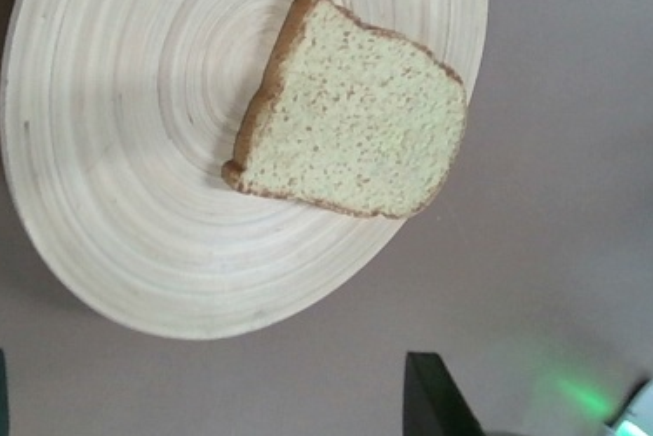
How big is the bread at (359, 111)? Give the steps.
True span: about 10.9 cm
Opposite edges: (320, 206), (393, 32)
Apparent span = sqrt((393 - 320)^2 + (206 - 32)^2) = 189 px
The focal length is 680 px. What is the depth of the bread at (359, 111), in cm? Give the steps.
Distance from the camera = focal length * true span / apparent span = 680 * 10.9 / 189 = 39.2 cm
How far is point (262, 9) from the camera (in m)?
0.361
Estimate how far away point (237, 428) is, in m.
0.499
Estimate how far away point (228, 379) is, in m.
0.472
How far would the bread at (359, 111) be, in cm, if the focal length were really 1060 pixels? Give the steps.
Distance from the camera = focal length * true span / apparent span = 1060 * 10.9 / 189 = 61.1 cm
